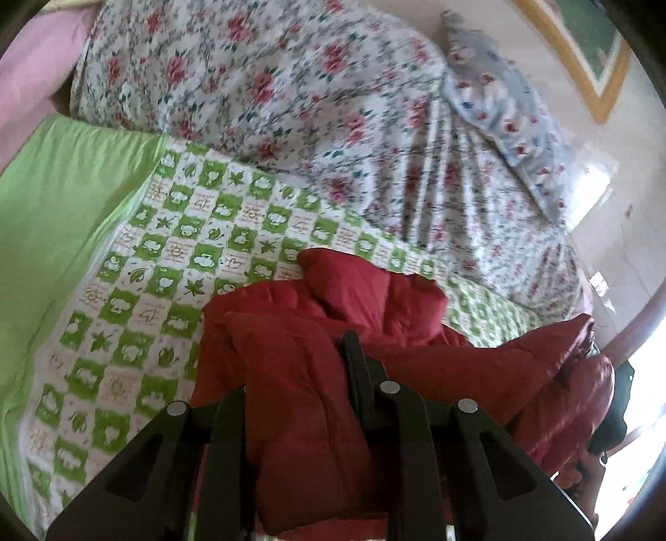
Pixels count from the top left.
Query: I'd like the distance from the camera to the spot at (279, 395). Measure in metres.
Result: The depth is 0.080 m.
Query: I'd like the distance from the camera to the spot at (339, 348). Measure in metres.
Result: The depth is 0.112 m.
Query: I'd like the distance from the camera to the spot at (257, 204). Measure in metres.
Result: The depth is 0.389 m.
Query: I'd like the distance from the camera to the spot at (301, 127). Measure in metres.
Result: The depth is 0.337 m.
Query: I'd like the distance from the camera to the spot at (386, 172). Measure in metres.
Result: The depth is 0.390 m.
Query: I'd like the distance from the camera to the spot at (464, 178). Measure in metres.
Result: The depth is 0.404 m.
